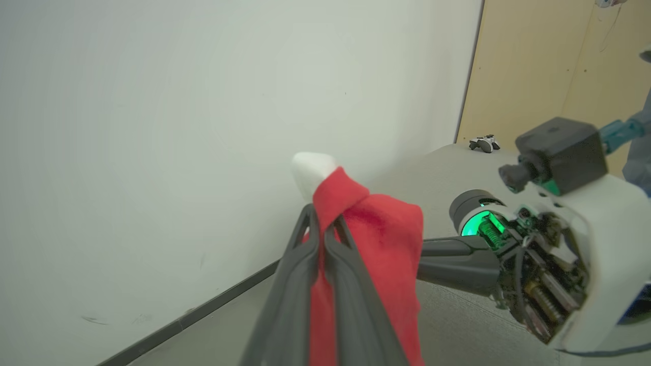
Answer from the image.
How long would a straight line from the surface at [424, 107] to the surface at [259, 201] be? Tell me briefly.
111.7 centimetres or so.
Check whether the distance from the camera to the surface at [70, 100] exceeds 30 centimetres.
yes
I need to know which of the surface at [590, 25] and the surface at [259, 201] is farther from the camera. Answer in a sentence.
My answer is the surface at [590, 25].
Compare the depth of the surface at [228, 247] and the surface at [424, 107]. Which is farther? Answer in a sentence.
The surface at [424, 107] is deeper.
